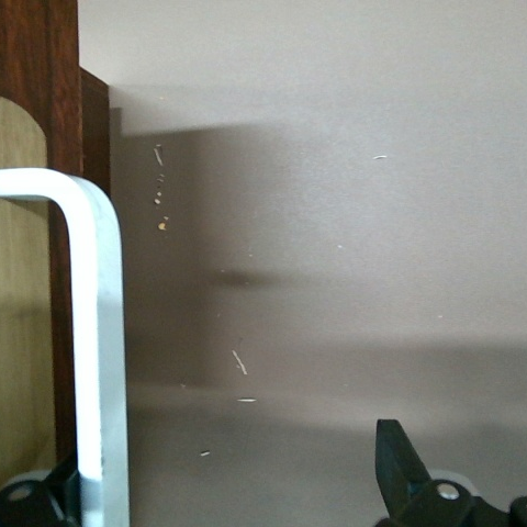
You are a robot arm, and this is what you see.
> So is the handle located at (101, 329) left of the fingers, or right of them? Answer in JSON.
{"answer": "left"}
